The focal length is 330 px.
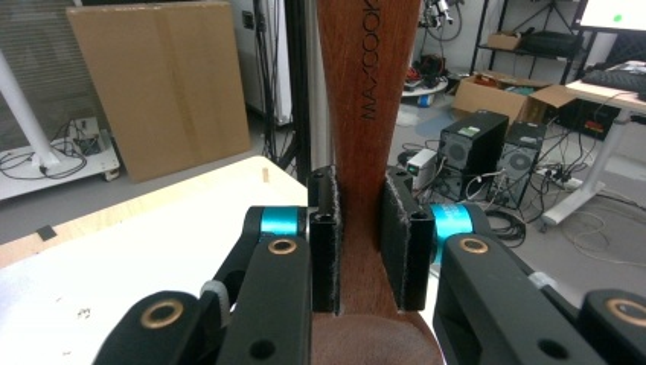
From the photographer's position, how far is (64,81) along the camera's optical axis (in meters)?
2.100

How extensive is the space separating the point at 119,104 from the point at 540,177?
2.288m

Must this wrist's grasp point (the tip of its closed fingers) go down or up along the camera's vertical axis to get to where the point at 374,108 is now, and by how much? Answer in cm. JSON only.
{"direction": "up", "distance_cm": 2.5}

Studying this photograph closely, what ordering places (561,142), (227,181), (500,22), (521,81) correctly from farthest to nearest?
(500,22), (521,81), (561,142), (227,181)

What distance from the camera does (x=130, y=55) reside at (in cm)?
161.7

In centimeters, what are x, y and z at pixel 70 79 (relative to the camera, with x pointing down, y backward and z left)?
(-65.8, -211.2, 162.0)

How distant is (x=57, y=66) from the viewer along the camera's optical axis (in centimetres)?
205.2

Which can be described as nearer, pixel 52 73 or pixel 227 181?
pixel 227 181

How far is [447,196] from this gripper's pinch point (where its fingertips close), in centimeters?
172.9

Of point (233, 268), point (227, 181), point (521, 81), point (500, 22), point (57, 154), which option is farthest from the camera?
point (500, 22)

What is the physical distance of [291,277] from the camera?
0.059 m

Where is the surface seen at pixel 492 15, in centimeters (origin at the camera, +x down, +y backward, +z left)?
(-140.5, -277.8, -143.7)

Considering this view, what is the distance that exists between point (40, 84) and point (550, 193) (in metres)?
3.039

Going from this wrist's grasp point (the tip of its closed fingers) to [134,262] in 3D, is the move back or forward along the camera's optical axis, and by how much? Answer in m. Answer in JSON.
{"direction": "forward", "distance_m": 0.397}

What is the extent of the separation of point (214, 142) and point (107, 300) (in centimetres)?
169.5

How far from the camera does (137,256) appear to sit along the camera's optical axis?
20.47 inches

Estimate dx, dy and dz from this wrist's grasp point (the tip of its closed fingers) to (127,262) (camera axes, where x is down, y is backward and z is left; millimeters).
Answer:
(118, -396, 311)

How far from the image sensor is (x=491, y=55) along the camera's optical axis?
112.40 inches

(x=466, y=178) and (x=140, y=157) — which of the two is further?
(x=140, y=157)

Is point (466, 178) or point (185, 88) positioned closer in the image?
point (466, 178)

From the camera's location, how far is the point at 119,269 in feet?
1.628

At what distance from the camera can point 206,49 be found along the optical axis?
5.844 ft

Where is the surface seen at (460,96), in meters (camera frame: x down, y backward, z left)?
(-0.651, -2.515, -1.052)

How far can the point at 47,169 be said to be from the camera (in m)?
1.850

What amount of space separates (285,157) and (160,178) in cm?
89.3

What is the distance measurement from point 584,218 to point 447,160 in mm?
688

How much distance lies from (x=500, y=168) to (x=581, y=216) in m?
0.457
